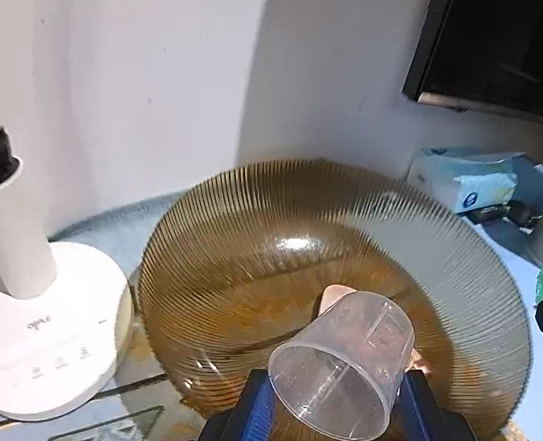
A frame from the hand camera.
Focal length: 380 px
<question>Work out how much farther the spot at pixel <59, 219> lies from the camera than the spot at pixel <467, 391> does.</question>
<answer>Around 0.101 m, I think.</answer>
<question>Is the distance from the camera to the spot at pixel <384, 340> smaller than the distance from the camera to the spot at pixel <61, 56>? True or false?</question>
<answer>true</answer>
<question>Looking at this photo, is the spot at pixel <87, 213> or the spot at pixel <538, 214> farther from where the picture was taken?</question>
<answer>The spot at pixel <538, 214> is deeper.</answer>
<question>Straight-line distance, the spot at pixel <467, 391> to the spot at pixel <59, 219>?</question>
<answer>Around 0.373 m, point to point.</answer>
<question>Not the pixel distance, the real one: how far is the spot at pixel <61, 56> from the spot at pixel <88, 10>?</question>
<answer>roughly 0.039 m</answer>
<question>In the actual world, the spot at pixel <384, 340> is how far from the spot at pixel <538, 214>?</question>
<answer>That's roughly 0.495 m.</answer>
